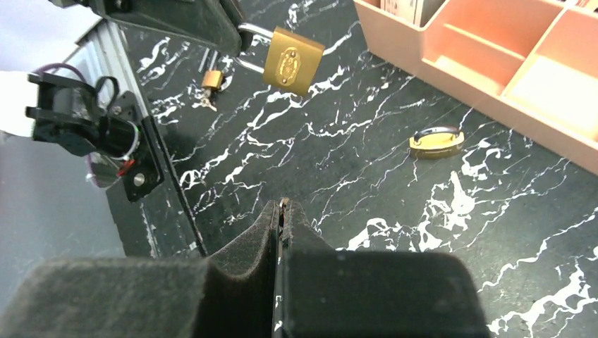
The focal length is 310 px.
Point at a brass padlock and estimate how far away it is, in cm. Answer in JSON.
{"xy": [436, 142], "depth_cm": 28.7}
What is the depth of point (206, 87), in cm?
45.9
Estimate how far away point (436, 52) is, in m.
0.314
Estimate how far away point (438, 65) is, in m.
0.301
